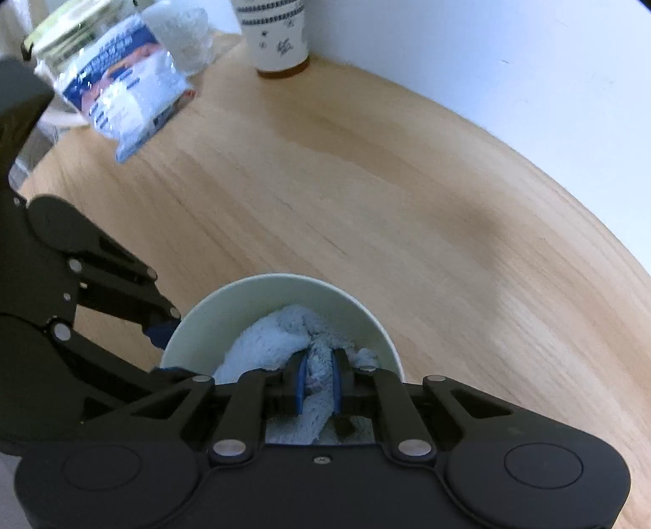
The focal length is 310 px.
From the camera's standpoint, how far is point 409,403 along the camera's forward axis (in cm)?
7.3

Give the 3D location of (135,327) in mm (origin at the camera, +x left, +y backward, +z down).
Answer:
(167, -240, 54)

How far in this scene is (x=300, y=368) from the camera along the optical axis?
0.359ft

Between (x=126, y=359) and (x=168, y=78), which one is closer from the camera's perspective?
(x=126, y=359)

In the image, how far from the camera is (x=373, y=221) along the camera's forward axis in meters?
0.256

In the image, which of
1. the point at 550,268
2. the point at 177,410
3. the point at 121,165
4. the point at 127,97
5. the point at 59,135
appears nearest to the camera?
the point at 177,410

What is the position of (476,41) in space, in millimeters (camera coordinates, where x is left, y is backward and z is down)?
(-126, -192, -185)

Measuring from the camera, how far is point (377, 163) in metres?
0.279

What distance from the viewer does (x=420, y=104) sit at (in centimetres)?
30.3

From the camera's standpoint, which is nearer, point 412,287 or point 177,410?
point 177,410

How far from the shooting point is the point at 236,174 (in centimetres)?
29.2

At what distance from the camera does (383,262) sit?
24.2 cm

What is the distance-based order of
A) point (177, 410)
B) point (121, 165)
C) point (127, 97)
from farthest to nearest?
point (121, 165) > point (127, 97) > point (177, 410)

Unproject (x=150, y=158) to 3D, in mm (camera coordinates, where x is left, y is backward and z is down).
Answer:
(206, -321, -128)

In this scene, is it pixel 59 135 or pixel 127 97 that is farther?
pixel 59 135

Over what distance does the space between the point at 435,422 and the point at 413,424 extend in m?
0.016

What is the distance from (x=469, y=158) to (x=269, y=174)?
0.630ft

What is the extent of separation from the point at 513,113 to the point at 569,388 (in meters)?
0.236

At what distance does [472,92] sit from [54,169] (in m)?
0.591

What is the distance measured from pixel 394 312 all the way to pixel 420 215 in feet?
0.281

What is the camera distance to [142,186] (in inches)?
12.00

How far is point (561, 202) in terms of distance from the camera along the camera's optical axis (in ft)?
0.798

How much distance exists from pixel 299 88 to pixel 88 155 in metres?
0.322
